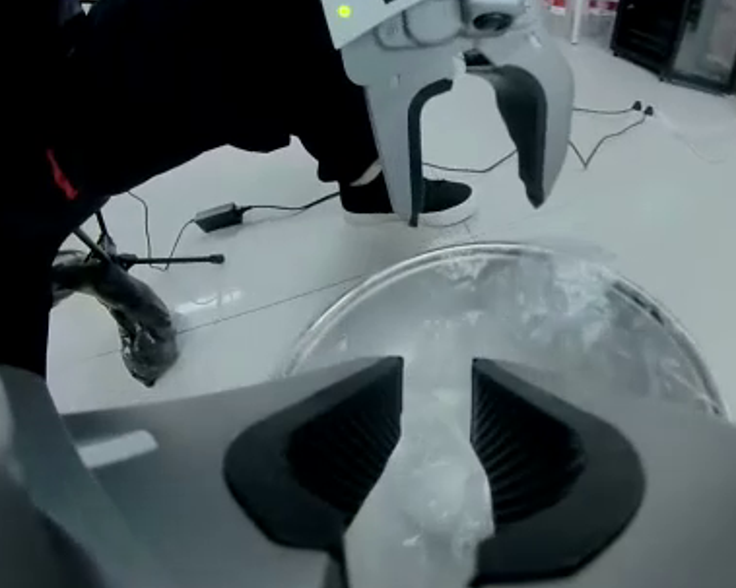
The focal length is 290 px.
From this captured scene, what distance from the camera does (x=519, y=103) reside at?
5.39 inches

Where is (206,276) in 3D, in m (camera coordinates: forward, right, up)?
(0.671, -0.372, 0.027)

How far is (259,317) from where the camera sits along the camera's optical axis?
0.579 metres

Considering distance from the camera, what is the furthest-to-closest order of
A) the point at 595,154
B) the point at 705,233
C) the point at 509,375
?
the point at 595,154 > the point at 705,233 > the point at 509,375

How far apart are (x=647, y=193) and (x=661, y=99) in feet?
2.107

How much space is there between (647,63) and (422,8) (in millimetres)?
1557

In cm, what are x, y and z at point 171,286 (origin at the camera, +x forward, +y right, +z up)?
(68.7, -47.4, -0.1)

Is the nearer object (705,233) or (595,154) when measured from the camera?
(705,233)

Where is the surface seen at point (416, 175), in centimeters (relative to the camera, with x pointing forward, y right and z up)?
(16.1, 2.7, 6.9)

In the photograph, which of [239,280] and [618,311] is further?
[239,280]

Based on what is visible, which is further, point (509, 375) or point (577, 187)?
point (577, 187)

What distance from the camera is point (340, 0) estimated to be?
0.253 ft

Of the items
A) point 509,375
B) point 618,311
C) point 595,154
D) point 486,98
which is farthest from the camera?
point 486,98

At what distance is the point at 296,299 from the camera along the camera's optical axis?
0.577 m

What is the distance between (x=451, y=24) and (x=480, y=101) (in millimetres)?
898

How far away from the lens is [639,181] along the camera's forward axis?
46.3cm

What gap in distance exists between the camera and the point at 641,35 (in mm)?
588

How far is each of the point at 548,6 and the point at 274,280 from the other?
1875mm

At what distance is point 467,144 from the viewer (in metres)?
0.669

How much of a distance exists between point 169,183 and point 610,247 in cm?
130.8

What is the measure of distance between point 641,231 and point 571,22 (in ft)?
4.722

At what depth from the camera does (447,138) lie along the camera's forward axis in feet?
2.298

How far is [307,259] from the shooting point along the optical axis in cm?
61.8
